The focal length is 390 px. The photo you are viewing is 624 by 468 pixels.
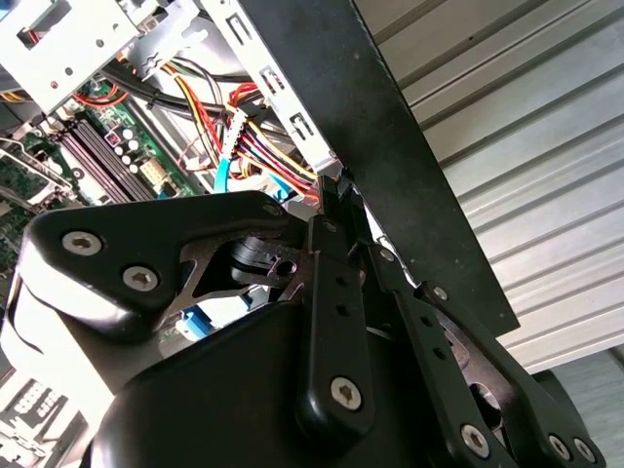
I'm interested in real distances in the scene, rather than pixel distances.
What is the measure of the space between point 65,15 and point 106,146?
0.603ft

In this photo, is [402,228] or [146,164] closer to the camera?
[402,228]

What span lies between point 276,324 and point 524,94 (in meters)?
0.320

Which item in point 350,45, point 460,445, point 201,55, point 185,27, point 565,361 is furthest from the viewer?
point 565,361

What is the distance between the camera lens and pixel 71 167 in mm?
343

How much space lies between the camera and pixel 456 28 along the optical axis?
290 mm

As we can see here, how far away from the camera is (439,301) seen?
0.387ft

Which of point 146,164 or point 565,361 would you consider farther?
point 565,361

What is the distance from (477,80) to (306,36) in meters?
0.217

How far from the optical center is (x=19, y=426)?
1.156 ft

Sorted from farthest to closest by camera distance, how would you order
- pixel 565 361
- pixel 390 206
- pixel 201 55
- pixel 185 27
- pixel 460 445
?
pixel 565 361, pixel 201 55, pixel 185 27, pixel 390 206, pixel 460 445

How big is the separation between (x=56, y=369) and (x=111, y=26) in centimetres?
14.0

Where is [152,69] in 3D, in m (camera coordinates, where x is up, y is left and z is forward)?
(0.110, 0.107, 0.259)

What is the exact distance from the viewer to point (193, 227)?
0.092 meters

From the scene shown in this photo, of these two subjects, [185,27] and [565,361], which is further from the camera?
[565,361]

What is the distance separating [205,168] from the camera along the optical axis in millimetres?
332

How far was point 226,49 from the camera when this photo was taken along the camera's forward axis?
30.1cm

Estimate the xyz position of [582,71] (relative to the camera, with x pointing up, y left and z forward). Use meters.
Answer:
(0.126, -0.213, 0.299)

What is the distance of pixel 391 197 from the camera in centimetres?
17.2

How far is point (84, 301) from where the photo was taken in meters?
0.068

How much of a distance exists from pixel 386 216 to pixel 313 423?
126mm

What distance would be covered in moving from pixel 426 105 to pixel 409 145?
0.593ft

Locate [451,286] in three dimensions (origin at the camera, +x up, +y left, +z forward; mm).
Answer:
(-27, -71, 193)
